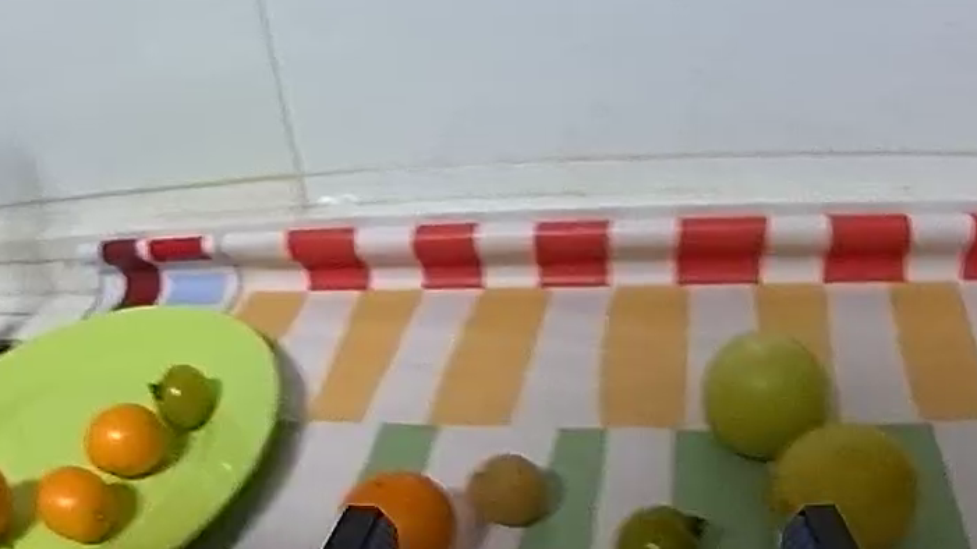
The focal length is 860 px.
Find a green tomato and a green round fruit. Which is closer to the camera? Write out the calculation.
Green tomato: at (658, 546), depth ≈ 27.1 cm
Green round fruit: at (767, 393), depth ≈ 31.4 cm
Compare the depths: 27.1 < 31.4
Closer to the camera: green tomato
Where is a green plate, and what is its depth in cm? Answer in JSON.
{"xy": [63, 393], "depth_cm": 39.0}
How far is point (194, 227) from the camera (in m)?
0.459
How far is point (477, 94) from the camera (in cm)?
42.3
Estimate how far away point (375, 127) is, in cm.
43.8
